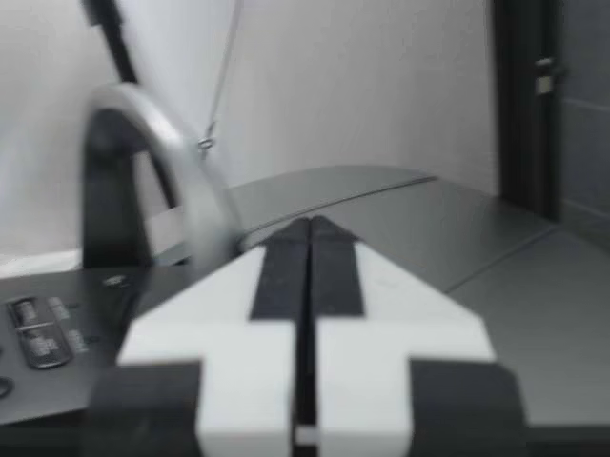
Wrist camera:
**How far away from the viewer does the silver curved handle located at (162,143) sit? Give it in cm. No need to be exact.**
15

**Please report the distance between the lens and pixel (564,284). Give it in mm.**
213

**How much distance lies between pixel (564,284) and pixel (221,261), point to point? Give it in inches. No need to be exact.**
5

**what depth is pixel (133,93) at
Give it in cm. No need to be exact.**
17

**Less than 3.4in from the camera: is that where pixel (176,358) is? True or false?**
True

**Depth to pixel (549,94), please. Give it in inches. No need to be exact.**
10

